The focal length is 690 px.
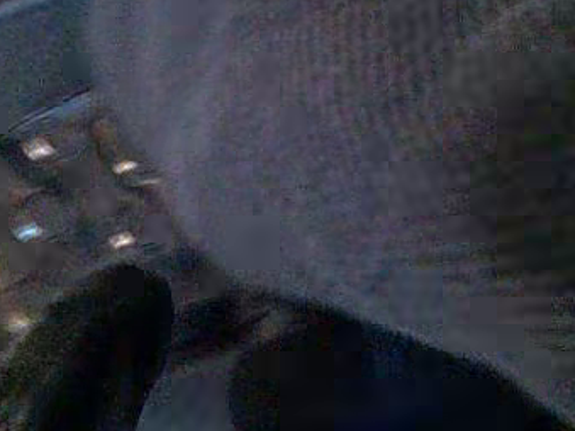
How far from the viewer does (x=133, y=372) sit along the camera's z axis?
85 mm

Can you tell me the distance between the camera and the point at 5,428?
0.214 feet

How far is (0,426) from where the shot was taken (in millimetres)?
65

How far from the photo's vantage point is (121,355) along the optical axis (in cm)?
8.3

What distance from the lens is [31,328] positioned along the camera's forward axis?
0.081 meters
